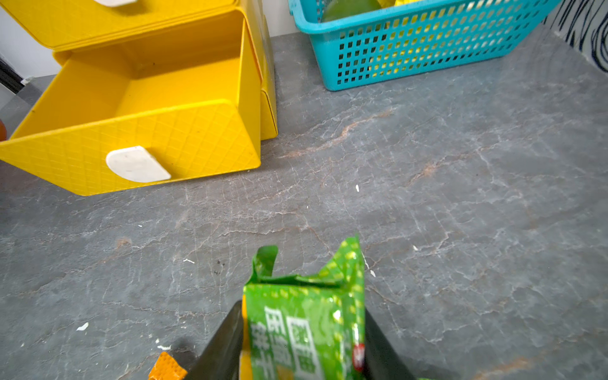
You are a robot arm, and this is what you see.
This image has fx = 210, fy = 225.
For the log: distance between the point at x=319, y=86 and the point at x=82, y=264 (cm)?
39.6cm.
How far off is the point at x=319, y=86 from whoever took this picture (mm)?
356mm.
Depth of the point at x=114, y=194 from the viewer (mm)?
303mm.
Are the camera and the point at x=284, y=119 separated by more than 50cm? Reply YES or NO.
NO.
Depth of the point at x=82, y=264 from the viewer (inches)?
10.0in.
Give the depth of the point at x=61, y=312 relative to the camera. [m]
0.229m.
